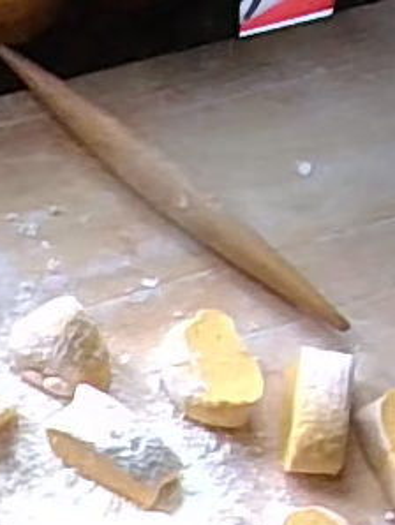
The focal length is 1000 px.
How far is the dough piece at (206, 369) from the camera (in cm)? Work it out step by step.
Endpoints: (212, 308), (212, 426)
Real span: about 6.0 cm
Apparent span = 426 - 308 = 118 px
Distance = focal length * real span / apparent span = 1000 * 6.0 / 118 = 50.8 cm
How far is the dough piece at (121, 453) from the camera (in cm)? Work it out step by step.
Endpoints: (57, 412), (164, 492)
Real span: about 6.4 cm
Apparent span = sqrt((164 - 57)^2 + (492 - 412)^2) = 134 px
Distance = focal length * real span / apparent span = 1000 * 6.4 / 134 = 47.8 cm
